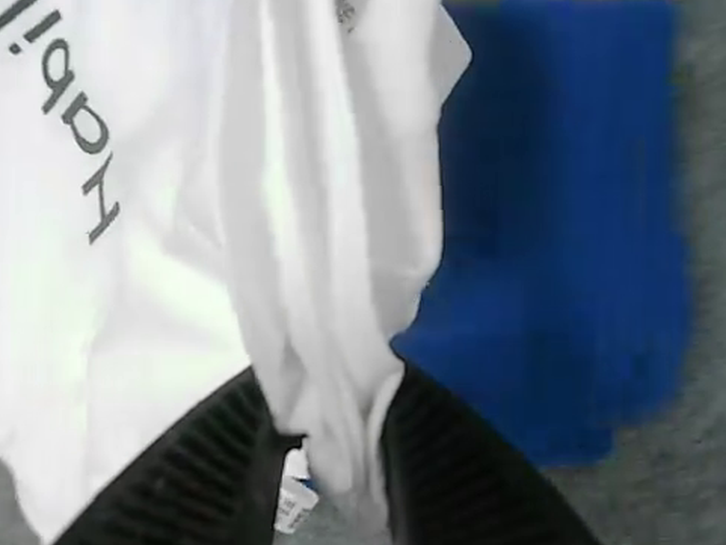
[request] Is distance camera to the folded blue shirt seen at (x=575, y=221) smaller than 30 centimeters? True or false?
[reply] true
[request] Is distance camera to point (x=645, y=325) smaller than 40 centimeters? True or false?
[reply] true
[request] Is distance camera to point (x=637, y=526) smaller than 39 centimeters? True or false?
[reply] true
